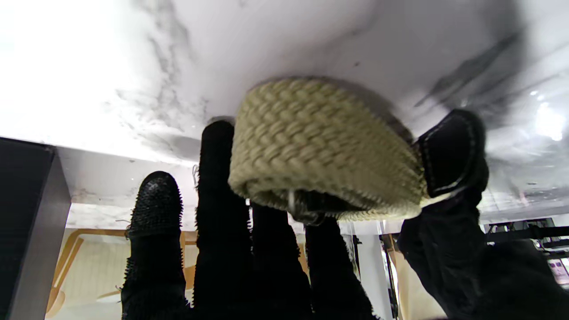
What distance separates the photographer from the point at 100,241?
51.1 cm

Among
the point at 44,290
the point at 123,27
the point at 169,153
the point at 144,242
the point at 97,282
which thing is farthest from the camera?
the point at 97,282

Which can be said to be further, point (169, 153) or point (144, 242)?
point (169, 153)

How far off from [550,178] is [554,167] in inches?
2.00

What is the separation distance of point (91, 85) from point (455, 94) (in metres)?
0.128

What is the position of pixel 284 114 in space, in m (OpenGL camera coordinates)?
(0.001, 0.013, -0.064)

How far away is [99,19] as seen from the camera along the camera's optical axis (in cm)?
5.7

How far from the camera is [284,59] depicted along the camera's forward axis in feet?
0.232

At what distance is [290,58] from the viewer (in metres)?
0.071

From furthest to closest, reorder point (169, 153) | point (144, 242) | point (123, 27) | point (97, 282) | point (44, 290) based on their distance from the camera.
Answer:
point (97, 282) → point (44, 290) → point (169, 153) → point (144, 242) → point (123, 27)

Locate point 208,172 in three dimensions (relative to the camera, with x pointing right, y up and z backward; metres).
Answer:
(-0.023, -0.003, -0.080)

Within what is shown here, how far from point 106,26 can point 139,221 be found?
0.064 meters

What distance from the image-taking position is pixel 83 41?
0.203 ft

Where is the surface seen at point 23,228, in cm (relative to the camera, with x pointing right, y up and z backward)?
(-11.0, -2.8, -10.3)

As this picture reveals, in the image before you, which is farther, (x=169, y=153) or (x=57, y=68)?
(x=169, y=153)

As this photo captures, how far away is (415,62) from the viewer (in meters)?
0.074

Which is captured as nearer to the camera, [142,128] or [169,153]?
[142,128]

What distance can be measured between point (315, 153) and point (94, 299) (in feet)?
2.014

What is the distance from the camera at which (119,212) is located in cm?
28.0

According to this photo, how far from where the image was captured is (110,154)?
128 mm

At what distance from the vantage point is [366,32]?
0.208 ft

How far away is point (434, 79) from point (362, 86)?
25 mm
